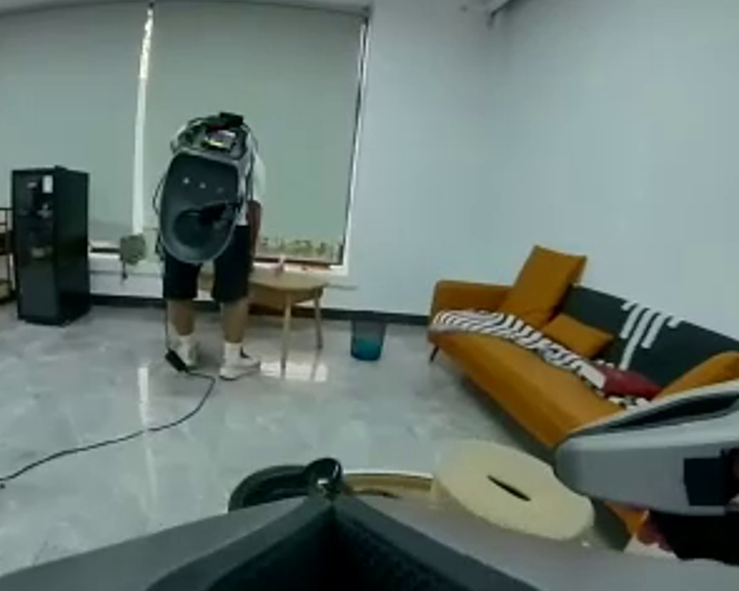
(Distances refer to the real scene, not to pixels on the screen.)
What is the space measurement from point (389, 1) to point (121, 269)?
3031 mm

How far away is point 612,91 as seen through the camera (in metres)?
1.795

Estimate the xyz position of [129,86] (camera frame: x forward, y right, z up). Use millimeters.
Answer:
(2468, -1870, 1717)

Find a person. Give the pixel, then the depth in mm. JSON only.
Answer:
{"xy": [204, 241], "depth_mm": 1516}

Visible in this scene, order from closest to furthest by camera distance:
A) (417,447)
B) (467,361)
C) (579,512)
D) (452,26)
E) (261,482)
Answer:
(261,482), (579,512), (417,447), (467,361), (452,26)

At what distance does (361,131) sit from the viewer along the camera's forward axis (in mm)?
2885

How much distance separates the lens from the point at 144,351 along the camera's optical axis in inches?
75.78

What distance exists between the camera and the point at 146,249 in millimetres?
2694

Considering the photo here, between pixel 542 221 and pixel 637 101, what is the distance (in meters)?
0.935

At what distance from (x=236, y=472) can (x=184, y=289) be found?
0.984m

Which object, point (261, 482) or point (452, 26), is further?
point (452, 26)

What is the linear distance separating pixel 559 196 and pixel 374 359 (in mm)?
1539

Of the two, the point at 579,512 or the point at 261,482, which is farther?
the point at 579,512

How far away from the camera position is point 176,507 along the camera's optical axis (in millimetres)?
923

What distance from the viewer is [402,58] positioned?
2808 mm

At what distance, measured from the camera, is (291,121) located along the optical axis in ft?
9.366

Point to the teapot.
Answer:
(289, 489)

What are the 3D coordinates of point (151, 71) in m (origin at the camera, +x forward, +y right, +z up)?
(2.496, -1.687, 1.832)

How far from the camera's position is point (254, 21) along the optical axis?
260.1cm
